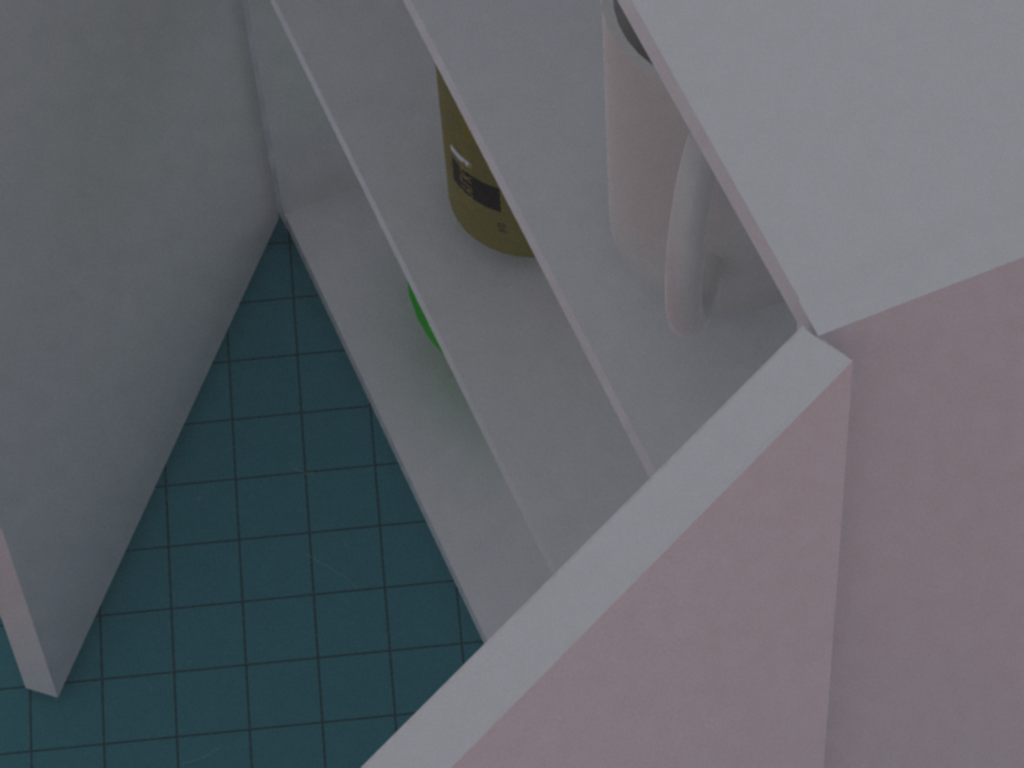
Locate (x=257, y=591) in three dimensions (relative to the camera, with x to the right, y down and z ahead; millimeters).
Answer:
(-103, 84, 1445)

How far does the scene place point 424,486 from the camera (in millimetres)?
1456

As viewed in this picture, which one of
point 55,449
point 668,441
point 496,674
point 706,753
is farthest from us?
point 55,449

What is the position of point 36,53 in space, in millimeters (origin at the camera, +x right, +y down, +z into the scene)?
(-162, -113, 1212)

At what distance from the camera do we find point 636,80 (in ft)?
3.090

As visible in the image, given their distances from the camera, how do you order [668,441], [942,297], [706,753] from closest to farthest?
1. [942,297]
2. [706,753]
3. [668,441]

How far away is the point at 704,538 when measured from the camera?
2.501 ft

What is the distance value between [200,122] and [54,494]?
16.2 cm

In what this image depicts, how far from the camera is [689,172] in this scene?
93.4 centimetres

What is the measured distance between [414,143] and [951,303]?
0.536 m

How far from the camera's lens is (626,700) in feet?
2.573

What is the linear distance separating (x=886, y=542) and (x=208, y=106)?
59.6cm

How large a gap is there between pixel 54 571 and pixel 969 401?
0.621m

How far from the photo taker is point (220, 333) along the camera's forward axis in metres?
1.501

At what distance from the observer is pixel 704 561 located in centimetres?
77.1

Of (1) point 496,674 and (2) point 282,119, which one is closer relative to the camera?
(1) point 496,674

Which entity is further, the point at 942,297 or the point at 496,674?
the point at 942,297

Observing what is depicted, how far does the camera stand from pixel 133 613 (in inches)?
56.76

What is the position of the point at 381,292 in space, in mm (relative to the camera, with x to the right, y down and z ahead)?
(-55, -39, 1507)

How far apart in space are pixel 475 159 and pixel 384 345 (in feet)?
0.915

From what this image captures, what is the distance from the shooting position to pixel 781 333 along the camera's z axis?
1.012m

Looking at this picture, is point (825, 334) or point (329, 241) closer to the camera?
point (825, 334)

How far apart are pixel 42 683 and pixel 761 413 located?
70.2 centimetres
